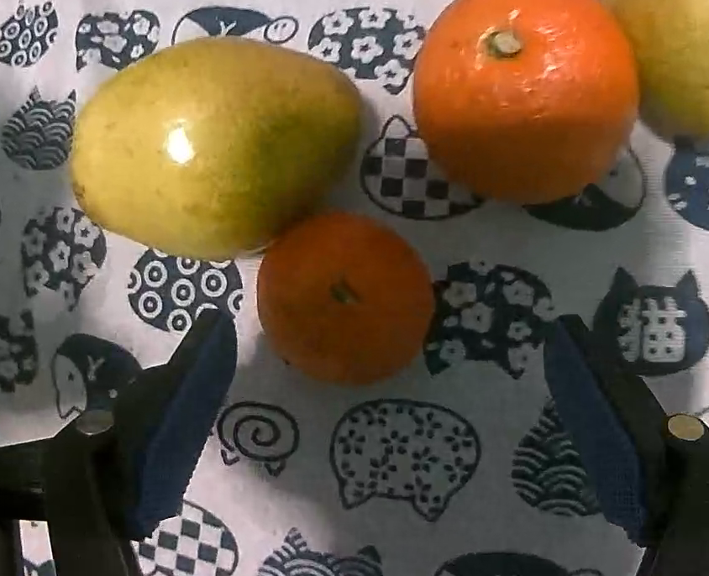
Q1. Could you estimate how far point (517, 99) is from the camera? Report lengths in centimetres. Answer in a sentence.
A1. It's about 10.7 cm away.

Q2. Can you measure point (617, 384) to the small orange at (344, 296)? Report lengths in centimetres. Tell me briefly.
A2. Just about 6.2 cm.

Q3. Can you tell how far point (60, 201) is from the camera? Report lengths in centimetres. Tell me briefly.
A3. About 17.1 cm from the camera.

